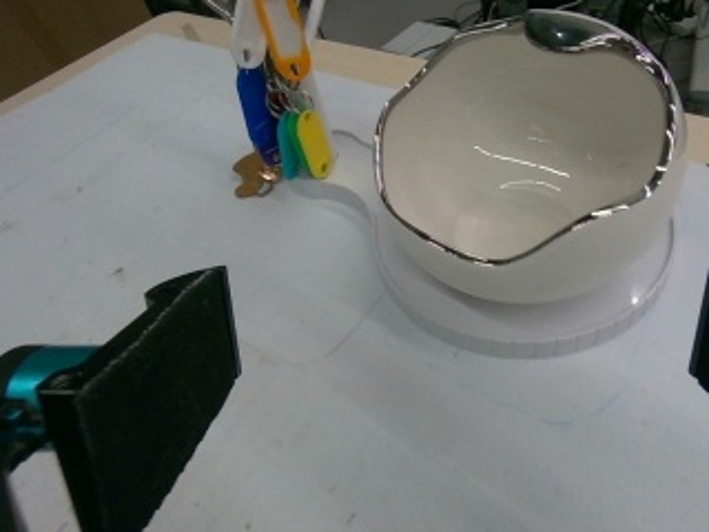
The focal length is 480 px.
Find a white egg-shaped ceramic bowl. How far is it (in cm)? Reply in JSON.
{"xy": [530, 131], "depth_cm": 25.6}
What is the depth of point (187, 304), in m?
0.074
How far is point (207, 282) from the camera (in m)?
0.080
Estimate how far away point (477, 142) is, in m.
0.263
